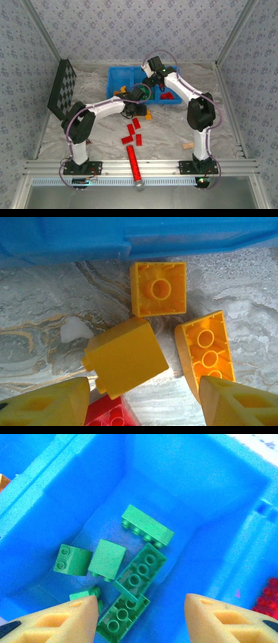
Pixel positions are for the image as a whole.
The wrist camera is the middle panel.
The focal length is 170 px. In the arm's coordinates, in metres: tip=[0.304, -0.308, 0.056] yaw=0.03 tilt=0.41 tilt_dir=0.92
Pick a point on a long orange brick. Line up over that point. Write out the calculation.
Long orange brick: pixel (207, 352)
Going straight down, the gripper lands at: (140, 380)
Error right in the image: about 0.051 m
Error up in the image: about 0.010 m
Image right, in the arm's axes = (cos(yaw), sin(yaw)) = (cos(0.03), sin(0.03)) = (1.000, 0.030)
Image up, in the arm's axes = (-sin(yaw), cos(yaw)) = (-0.030, 1.000)
Move = error right * image right + error up * image up = 0.051 * (1.000, 0.030) + 0.010 * (-0.030, 1.000) = (0.051, 0.012) m
Target = tip + move = (0.304, -0.308) + (0.051, 0.012) = (0.355, -0.296) m
Length of the move = sqrt(0.051^2 + 0.012^2) = 0.052 m
Lined up before moving (within 0.02 m)? 0.052 >= 0.02, so no
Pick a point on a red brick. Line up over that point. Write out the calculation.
Red brick: pixel (110, 415)
Going straight down, the gripper lands at: (140, 380)
Error right in the image: about -0.016 m
Error up in the image: about -0.030 m
Image right, in the arm's axes = (cos(yaw), sin(yaw)) = (cos(0.03), sin(0.03)) = (1.000, 0.030)
Image up, in the arm's axes = (-sin(yaw), cos(yaw)) = (-0.030, 1.000)
Move = error right * image right + error up * image up = -0.016 * (1.000, 0.030) + (-0.030) * (-0.030, 1.000) = (-0.015, -0.030) m
Target = tip + move = (0.304, -0.308) + (-0.015, -0.030) = (0.289, -0.338) m
Length of the move = sqrt((-0.015)^2 + (-0.030)^2) = 0.034 m
Lined up before moving (within 0.02 m)? 0.034 >= 0.02, so no
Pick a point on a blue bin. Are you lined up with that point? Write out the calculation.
Blue bin: pixel (131, 236)
Going straight down, the gripper lands at: (140, 380)
Error right in the image: about -0.009 m
Error up in the image: about 0.070 m
Image right, in the arm's axes = (cos(yaw), sin(yaw)) = (cos(0.03), sin(0.03)) = (1.000, 0.030)
Image up, in the arm's axes = (-sin(yaw), cos(yaw)) = (-0.030, 1.000)
Move = error right * image right + error up * image up = -0.009 * (1.000, 0.030) + 0.070 * (-0.030, 1.000) = (-0.011, 0.070) m
Target = tip + move = (0.304, -0.308) + (-0.011, 0.070) = (0.293, -0.238) m
Length of the move = sqrt((-0.011)^2 + 0.070^2) = 0.071 m
Lined up (within 0.02 m)? 0.071 >= 0.02, so no
